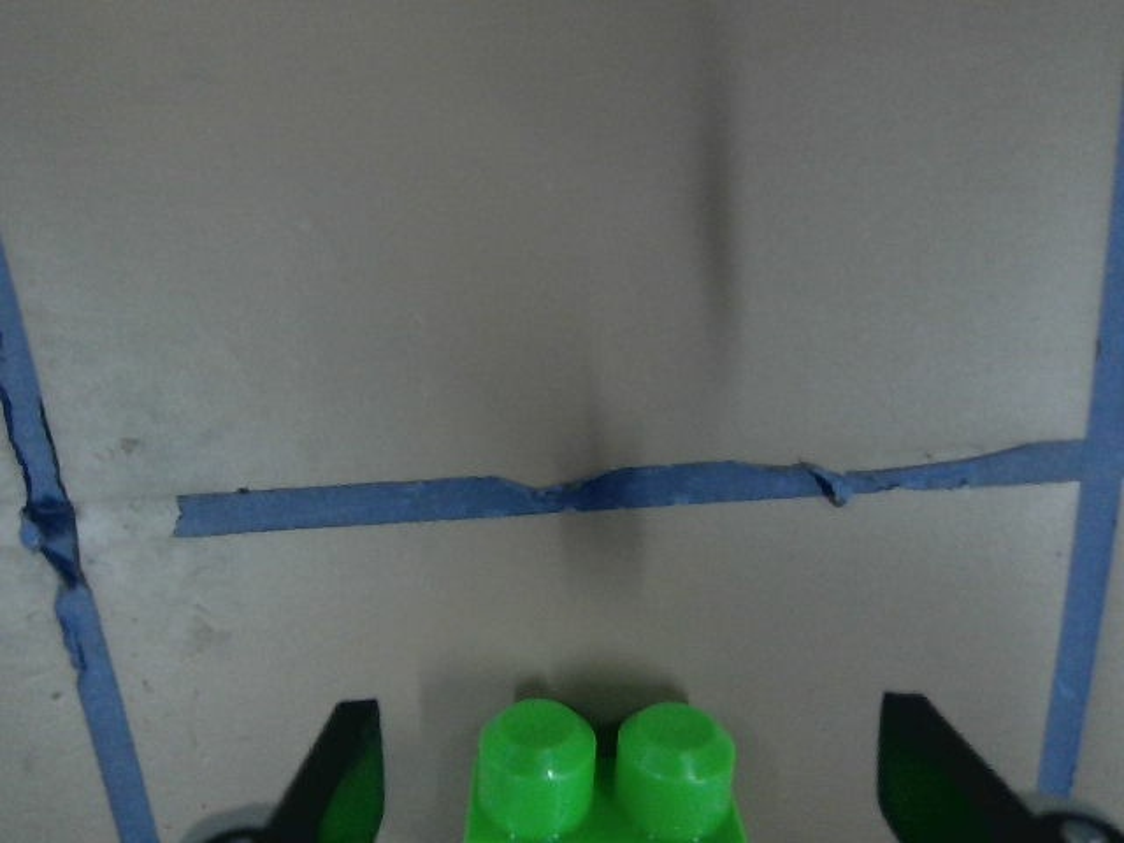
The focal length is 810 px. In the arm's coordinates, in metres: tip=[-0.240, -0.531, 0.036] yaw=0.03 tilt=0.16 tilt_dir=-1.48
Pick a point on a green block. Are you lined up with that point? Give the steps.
Green block: at (545, 785)
Where the gripper would land: (615, 628)
Error right in the picture ≈ -0.017 m
Error up in the picture ≈ -0.023 m
Picture right, in the arm's axes = (cos(yaw), sin(yaw)) = (cos(0.03), sin(0.03)) = (1.000, 0.030)
Picture up, in the arm's axes = (-sin(yaw), cos(yaw)) = (-0.030, 1.000)
Move = error right × picture right + error up × picture up = -0.017 × (1.000, 0.030) + (-0.023) × (-0.030, 1.000) = (-0.016, -0.024) m
Target = tip + move = (-0.240, -0.531) + (-0.016, -0.024) = (-0.256, -0.555) m
Distance to move = √((-0.016)² + (-0.024)²) = 0.029 m
Lined up (within 0.02 m)? 0.029 ≥ 0.02, so no
